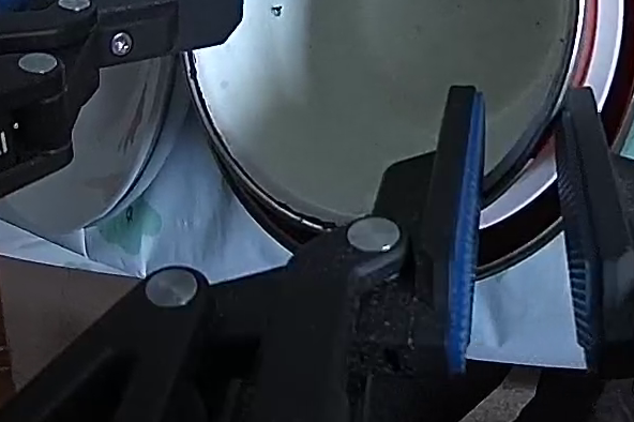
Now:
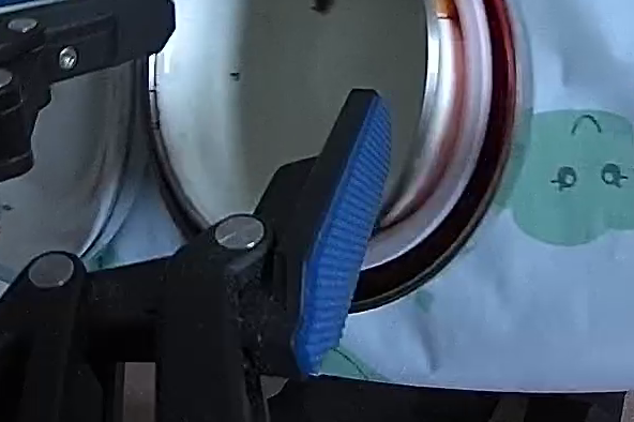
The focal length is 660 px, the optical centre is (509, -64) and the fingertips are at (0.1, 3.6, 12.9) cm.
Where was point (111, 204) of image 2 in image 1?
[150, 149]
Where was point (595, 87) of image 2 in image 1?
out of view
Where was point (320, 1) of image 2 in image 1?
out of view
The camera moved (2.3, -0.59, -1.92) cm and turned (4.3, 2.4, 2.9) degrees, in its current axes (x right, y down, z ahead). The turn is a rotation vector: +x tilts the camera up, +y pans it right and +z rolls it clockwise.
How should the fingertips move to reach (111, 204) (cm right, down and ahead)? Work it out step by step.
In image 1: (150, 149)
Lens distortion: too large to triangulate
Estimated depth ≈ 21.0 cm
Right of the camera ≈ -15.7 cm
Down from the camera ≈ 10.5 cm
From the fingertips = (right, down, depth) − fingertips = (-15.7, 10.5, 21.0) − (0.1, 3.6, 12.9) = (-15.8, 6.9, 8.1) cm
Between the fingers? no
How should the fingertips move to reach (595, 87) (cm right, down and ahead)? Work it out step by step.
In image 1: out of view, so can't triangulate
Estimated depth ≈ 20.7 cm
Right of the camera = (x − centre x) × depth ÷ focal length = (595 − 509) × 20.7 ÷ 660 = 2.7 cm
Down from the camera = (y − centre y) × depth ÷ focal length = (87 − (-64)) × 20.7 ÷ 660 = 4.7 cm
From the fingertips = (right, down, depth) − fingertips = (2.7, 4.7, 20.7) − (0.1, 3.6, 12.9) = (2.6, 1.1, 7.8) cm
Between the fingers? no
